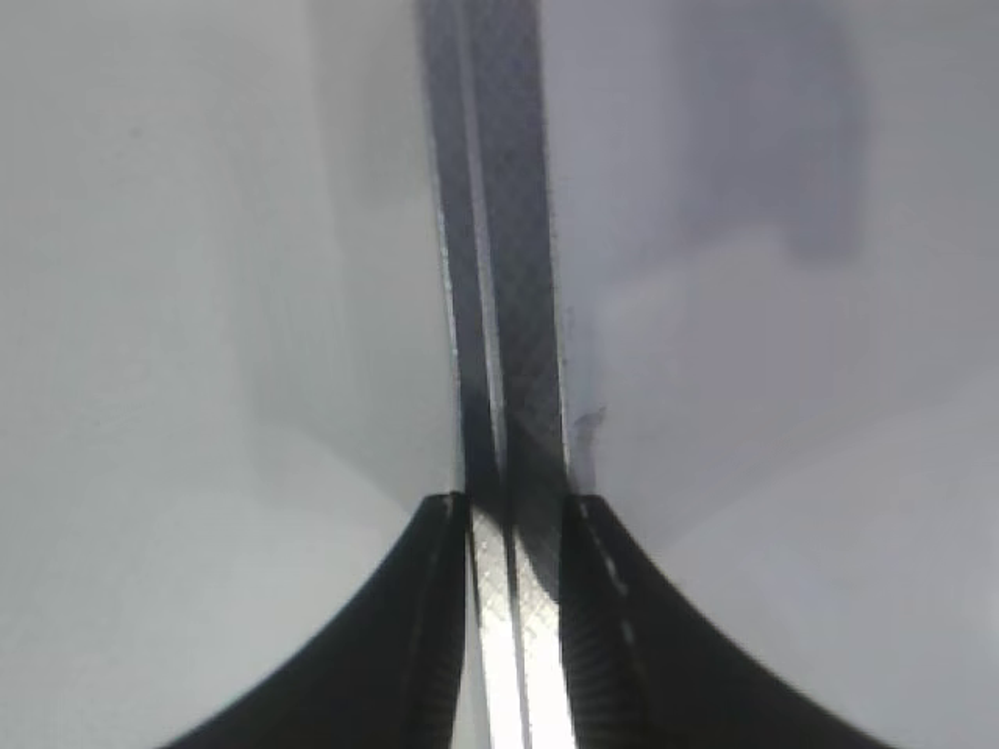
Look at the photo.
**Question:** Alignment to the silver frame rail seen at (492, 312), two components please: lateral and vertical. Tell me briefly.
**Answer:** Just 0.4 centimeters left and 3.4 centimeters up.

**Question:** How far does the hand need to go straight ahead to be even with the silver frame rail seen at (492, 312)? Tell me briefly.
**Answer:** 1.7 centimeters ahead.

